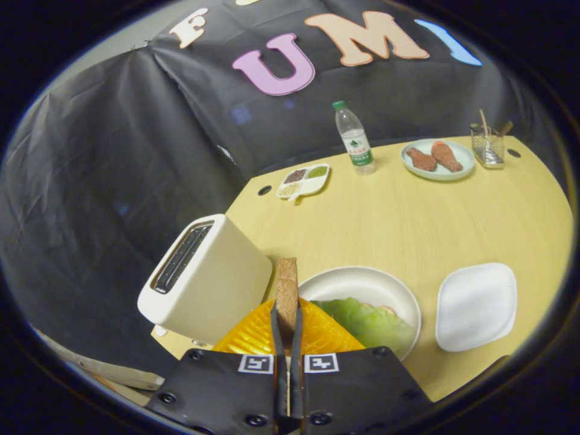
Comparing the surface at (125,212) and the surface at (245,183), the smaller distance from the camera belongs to the surface at (125,212).
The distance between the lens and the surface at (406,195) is 38.1 centimetres.
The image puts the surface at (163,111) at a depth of 60.7 centimetres.
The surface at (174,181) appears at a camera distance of 73.0 centimetres.
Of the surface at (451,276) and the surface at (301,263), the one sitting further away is the surface at (301,263).
